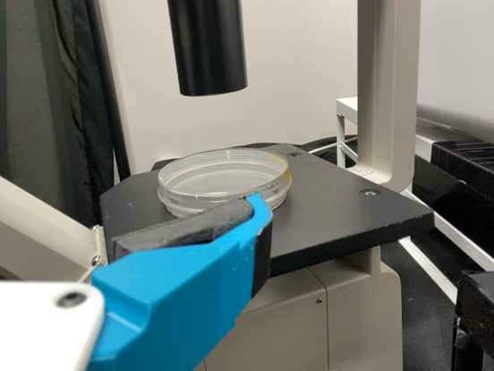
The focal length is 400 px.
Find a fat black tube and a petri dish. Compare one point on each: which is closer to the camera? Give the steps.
Fat black tube: at (204, 4), depth ≈ 22.4 cm
Petri dish: at (199, 182), depth ≈ 26.8 cm
Depths: 22.4 < 26.8
Closer to the camera: fat black tube
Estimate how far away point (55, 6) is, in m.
0.82
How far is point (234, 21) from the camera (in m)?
0.23
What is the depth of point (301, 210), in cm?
25.0
